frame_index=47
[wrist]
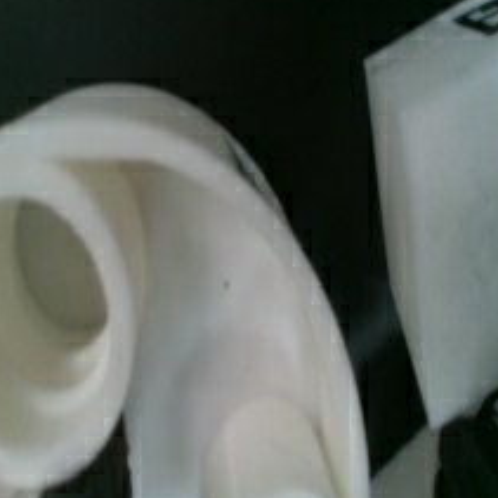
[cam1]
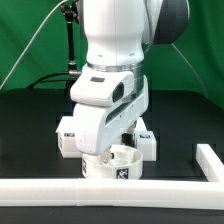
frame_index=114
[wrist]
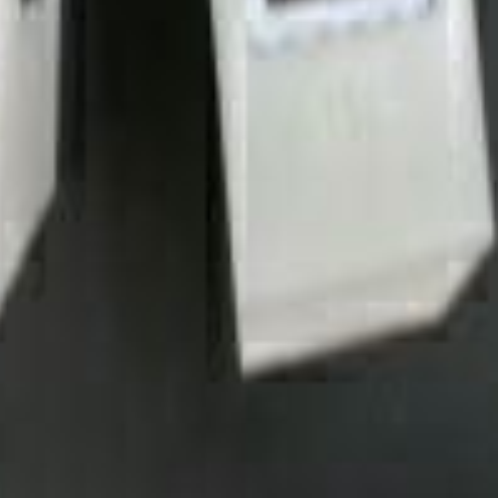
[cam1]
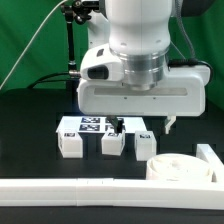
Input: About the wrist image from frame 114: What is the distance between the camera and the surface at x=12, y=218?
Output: Approx. 11.2 centimeters
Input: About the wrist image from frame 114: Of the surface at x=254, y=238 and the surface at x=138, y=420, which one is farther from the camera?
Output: The surface at x=138, y=420
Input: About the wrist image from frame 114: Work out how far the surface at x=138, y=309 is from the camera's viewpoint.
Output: Approx. 14.1 centimeters
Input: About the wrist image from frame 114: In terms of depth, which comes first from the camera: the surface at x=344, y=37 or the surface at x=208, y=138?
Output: The surface at x=344, y=37
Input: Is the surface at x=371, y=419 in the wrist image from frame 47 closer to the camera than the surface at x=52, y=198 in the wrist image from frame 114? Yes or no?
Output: Yes
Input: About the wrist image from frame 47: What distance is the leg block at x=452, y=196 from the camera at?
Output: Approx. 6.2 centimeters
